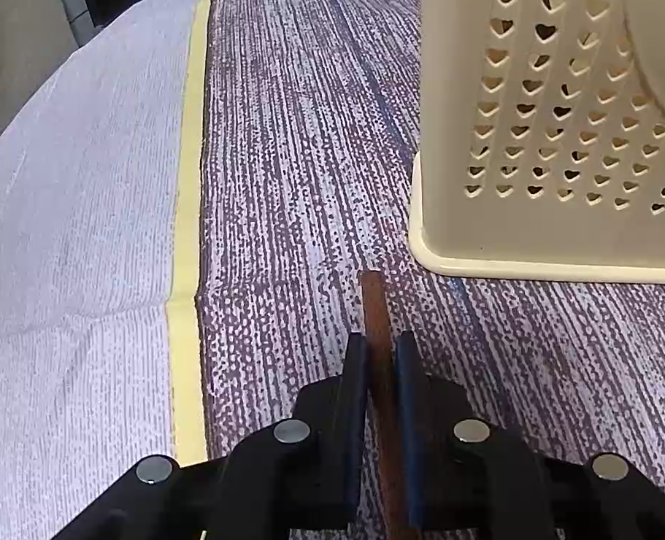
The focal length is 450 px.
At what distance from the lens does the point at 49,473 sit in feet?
0.384

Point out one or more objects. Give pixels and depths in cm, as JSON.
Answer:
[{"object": "brown wooden chopstick", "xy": [374, 318], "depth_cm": 13.3}]

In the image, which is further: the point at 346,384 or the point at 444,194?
the point at 444,194

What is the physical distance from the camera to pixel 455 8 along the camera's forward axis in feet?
0.230

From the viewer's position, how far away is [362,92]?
0.202 meters

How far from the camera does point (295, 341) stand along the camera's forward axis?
0.450 feet

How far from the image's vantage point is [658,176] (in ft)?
0.303

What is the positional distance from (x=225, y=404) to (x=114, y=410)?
0.039 meters

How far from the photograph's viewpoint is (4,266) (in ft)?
0.552

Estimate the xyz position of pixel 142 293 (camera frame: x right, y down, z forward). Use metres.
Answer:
(-0.069, 0.010, 0.152)

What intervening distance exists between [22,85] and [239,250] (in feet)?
2.621

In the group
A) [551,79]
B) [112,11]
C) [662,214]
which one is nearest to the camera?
[551,79]

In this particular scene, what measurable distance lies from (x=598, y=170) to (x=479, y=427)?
0.071m

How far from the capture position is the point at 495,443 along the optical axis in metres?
0.073

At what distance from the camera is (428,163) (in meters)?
0.113

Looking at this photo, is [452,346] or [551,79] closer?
[551,79]

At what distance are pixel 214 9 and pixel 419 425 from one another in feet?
1.008

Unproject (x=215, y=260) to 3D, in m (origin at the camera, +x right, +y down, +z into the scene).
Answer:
(-0.042, -0.003, 0.157)
